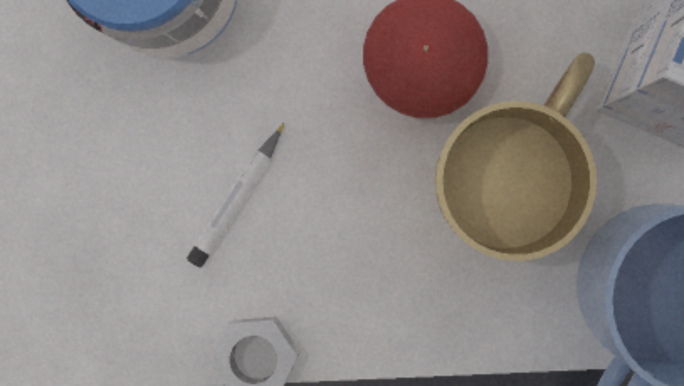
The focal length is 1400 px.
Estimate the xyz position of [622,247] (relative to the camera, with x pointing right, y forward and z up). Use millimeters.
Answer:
(124, 613, -24)

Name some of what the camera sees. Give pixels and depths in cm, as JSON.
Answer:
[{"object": "nut", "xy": [236, 376], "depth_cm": 71.7}, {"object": "mug", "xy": [520, 173], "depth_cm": 72.6}]

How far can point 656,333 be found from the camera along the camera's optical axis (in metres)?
0.722

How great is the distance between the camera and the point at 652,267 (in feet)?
2.369

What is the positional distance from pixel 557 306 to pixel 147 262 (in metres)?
0.215

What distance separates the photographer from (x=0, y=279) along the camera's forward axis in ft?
2.444

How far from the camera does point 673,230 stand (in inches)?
28.40

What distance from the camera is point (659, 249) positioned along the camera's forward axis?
72.2 cm

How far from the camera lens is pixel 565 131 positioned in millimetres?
663

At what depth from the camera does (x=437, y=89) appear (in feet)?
2.228

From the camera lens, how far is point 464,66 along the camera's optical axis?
2.227ft

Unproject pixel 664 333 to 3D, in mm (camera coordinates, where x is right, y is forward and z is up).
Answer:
(167, 722, -73)
